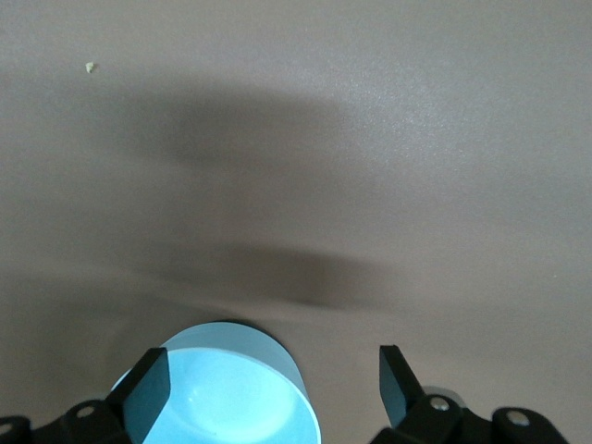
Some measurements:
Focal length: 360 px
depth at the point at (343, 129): 19 cm
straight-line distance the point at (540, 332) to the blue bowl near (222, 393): 21 cm
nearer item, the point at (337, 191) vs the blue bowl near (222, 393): The point at (337, 191)
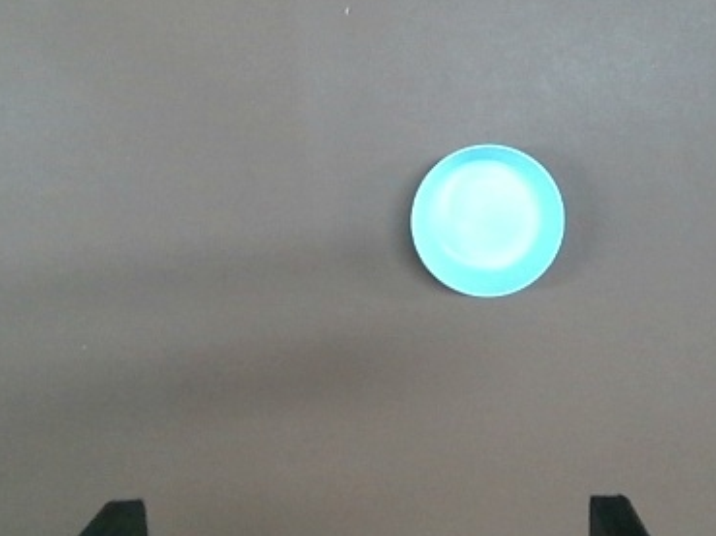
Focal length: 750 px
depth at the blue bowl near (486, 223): 62 cm
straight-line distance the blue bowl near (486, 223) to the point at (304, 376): 21 cm
